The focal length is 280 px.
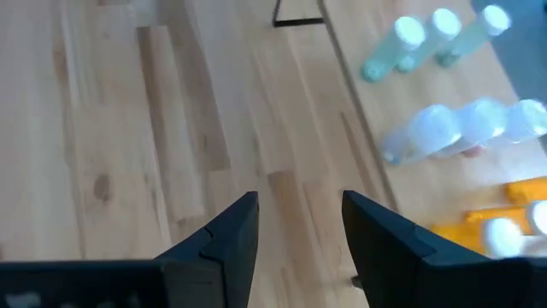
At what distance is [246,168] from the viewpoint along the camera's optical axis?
0.37m

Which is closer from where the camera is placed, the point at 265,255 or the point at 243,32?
the point at 265,255

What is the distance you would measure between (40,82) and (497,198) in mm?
532

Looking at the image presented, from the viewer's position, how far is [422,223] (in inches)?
9.34

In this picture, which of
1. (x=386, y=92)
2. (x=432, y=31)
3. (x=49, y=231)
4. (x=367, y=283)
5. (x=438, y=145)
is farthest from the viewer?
(x=49, y=231)

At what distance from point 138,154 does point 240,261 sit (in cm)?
31.9

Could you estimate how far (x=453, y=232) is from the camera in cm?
21.6

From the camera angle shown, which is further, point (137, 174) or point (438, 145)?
point (137, 174)

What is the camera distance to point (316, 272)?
0.35m

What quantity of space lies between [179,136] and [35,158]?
161 mm

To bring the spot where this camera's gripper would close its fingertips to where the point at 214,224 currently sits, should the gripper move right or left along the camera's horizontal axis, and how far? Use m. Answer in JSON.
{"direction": "left", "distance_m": 0.028}

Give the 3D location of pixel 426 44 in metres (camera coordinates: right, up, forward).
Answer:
(0.130, 0.098, 0.243)

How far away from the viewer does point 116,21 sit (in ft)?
1.27

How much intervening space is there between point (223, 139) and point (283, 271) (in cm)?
18.7

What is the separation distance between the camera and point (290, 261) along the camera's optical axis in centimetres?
34.8

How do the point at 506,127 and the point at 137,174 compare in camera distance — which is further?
the point at 137,174

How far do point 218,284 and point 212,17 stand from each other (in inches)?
17.64

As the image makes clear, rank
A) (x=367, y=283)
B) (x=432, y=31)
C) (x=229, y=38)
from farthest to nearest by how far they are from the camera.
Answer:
1. (x=229, y=38)
2. (x=432, y=31)
3. (x=367, y=283)

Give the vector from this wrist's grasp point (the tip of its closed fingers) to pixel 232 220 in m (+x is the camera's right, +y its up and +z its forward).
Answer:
(-0.024, 0.000, -0.031)

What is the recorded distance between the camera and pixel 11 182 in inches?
12.00

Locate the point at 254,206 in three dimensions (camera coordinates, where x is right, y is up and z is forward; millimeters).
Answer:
(-8, -17, 90)

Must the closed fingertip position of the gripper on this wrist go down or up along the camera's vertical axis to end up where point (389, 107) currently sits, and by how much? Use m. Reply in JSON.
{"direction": "up", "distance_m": 0.064}

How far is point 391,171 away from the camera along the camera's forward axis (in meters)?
0.24

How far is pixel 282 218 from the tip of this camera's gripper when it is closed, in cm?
26.0

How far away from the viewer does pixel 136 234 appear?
0.32 m

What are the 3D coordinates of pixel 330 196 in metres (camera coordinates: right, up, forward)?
(0.071, -0.058, 0.384)

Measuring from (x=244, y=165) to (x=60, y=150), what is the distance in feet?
0.72
